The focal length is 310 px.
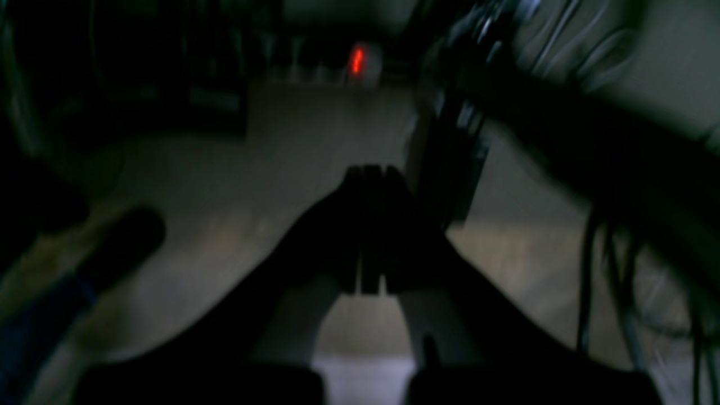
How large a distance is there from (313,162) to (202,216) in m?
0.322

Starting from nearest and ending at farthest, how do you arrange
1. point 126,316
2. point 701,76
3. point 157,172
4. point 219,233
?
1. point 701,76
2. point 157,172
3. point 219,233
4. point 126,316

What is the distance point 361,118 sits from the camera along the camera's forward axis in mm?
648

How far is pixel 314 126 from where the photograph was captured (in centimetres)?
65.7

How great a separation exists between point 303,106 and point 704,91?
2.483 ft

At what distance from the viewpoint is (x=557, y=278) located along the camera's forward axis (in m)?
0.862

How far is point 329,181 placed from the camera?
0.734 metres

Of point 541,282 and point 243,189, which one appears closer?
point 243,189

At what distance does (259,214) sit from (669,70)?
884 millimetres

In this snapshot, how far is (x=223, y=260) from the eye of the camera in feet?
2.779

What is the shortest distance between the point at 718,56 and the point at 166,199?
3.762ft

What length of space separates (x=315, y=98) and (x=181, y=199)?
418mm

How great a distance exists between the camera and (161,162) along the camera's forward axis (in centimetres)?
68.8

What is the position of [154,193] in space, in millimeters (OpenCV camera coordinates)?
(-507, -28, 730)

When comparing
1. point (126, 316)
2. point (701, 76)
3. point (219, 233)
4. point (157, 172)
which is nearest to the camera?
point (701, 76)

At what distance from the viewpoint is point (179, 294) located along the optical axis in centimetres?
89.8

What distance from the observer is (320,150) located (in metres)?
0.689

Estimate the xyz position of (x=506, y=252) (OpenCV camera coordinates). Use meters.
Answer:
(0.373, 0.124, 0.808)

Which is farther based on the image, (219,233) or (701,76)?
(219,233)

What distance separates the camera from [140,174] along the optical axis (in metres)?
0.702

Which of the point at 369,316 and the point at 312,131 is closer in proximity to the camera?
the point at 312,131

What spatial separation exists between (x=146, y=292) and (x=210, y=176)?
0.462 m

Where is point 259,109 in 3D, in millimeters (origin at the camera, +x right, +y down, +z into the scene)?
(-219, -199, 630)
